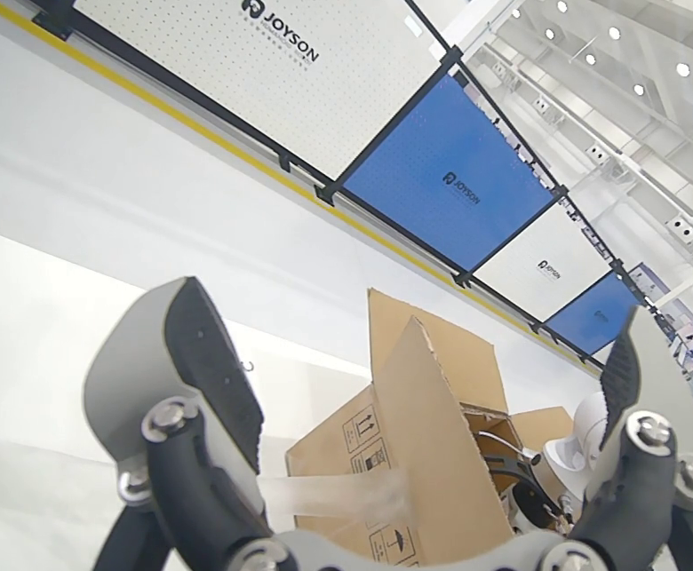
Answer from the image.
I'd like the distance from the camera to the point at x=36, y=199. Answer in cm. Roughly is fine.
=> 133
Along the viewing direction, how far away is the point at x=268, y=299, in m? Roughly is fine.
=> 1.74
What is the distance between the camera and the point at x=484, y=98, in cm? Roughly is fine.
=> 250
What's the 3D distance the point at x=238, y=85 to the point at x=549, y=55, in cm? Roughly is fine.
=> 904
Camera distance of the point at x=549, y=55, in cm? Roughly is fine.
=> 865
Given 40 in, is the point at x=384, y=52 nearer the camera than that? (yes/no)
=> no
